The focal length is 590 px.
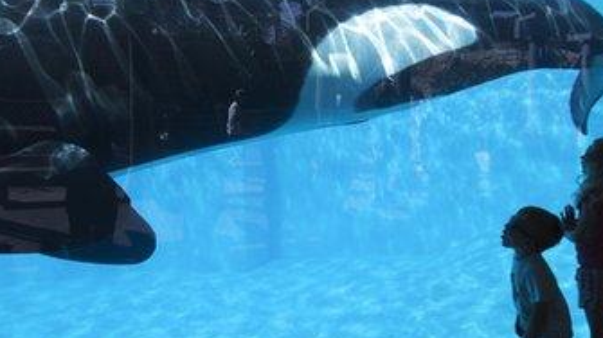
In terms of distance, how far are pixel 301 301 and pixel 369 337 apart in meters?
3.67

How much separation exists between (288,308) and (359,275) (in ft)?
11.6

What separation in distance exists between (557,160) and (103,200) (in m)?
20.5

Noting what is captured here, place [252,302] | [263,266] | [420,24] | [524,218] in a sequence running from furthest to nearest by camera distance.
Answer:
[263,266]
[252,302]
[420,24]
[524,218]

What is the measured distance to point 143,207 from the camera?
26.2 ft

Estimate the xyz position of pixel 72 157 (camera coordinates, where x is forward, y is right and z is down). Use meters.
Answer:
(3.91, -1.57, -0.08)

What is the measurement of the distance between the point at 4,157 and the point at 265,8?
2.50 m

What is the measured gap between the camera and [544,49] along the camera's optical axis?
650 centimetres

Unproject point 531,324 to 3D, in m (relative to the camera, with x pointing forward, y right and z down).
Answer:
(3.59, 1.29, 0.88)

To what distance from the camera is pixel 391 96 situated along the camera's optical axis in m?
6.04

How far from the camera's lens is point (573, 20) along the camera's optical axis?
6.62 m

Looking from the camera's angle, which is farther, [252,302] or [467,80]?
[252,302]

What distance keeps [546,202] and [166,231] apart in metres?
13.3

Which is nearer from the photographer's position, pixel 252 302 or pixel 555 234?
pixel 555 234

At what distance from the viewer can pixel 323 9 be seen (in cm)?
540

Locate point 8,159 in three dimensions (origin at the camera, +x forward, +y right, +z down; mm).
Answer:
(3979, -2073, -69)

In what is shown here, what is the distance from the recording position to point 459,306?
13.2m

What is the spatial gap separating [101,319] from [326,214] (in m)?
9.32

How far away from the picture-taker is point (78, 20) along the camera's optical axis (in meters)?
4.53

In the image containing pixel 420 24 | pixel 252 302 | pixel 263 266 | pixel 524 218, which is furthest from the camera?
pixel 263 266

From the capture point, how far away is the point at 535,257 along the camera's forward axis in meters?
3.63

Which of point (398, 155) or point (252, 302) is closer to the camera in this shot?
point (252, 302)

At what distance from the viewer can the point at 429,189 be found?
2256 cm
